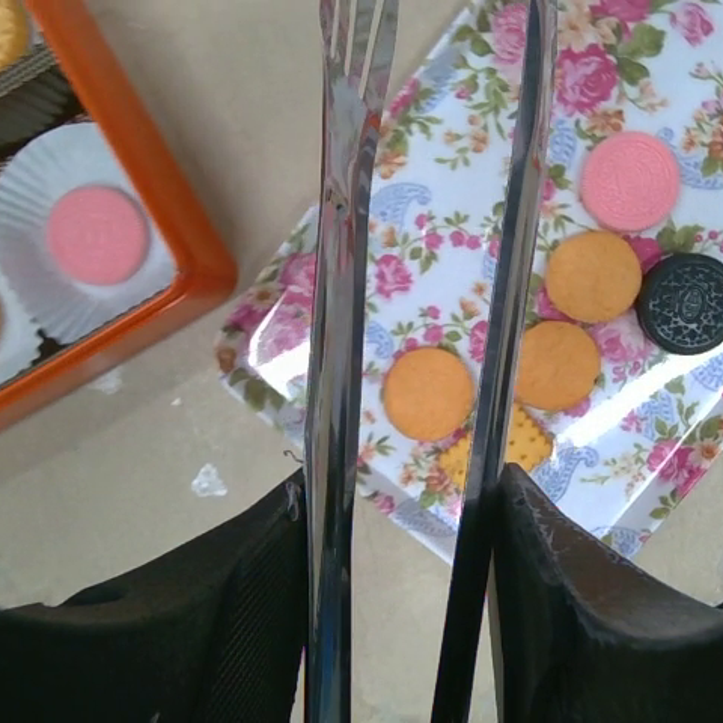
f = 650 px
- To push the pink cookie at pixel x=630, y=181 off the nearer of the photo's left and right edges, which side of it do I poke, right or left?
- Left
- Would a small pan to the right move the pink cookie closer to the edge of the picture?
- No
